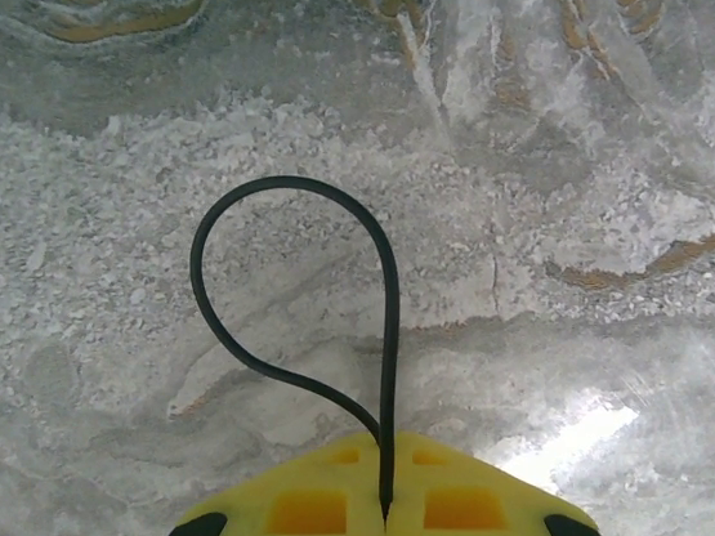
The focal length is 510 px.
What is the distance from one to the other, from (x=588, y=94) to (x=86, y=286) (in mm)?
105

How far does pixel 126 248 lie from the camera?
0.326ft

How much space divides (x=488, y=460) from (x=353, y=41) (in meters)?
0.088

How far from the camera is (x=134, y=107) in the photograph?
3.85 inches

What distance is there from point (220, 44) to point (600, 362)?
0.321 ft

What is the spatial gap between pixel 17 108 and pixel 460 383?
10.1 cm

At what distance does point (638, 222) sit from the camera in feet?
0.326

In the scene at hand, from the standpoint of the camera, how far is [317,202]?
0.325 ft

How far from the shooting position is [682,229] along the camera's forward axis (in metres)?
0.099

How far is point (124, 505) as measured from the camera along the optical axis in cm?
10.2

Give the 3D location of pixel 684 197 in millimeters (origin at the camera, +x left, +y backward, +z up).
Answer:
(-66, -99, 14)

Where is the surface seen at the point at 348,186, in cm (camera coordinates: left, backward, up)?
(0.2, -9.9, 1.6)

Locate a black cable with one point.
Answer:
[390,338]

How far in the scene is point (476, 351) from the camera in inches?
3.97

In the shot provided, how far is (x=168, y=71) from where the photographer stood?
9.7 cm
